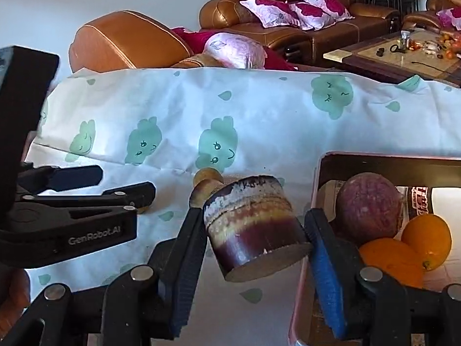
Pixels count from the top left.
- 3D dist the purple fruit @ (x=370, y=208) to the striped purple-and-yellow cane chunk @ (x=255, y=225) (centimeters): 10
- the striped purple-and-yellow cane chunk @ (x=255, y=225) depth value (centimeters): 10
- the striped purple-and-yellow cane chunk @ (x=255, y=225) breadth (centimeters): 3
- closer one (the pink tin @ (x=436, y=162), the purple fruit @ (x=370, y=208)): purple fruit
